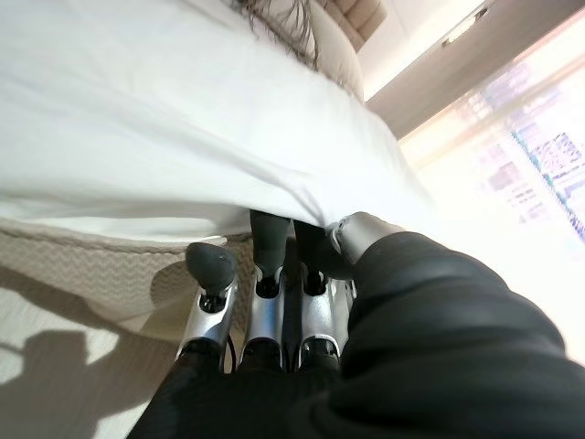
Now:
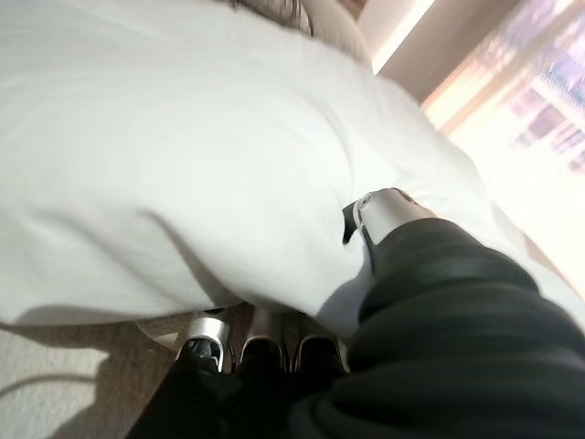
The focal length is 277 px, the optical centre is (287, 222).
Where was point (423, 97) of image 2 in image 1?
[402, 134]
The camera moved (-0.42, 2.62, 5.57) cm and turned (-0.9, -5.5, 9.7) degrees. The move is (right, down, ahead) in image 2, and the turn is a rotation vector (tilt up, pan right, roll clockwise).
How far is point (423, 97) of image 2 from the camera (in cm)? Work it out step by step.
Same point in image 1: (402, 134)
Lens distortion: small
Without the rotation = (402, 134) rotated by (0.9, 5.5, -9.7) degrees = (417, 104)
Shift in y = 104 - 97 = 7 px, too small to triangulate
Depth ≈ 250.9 cm
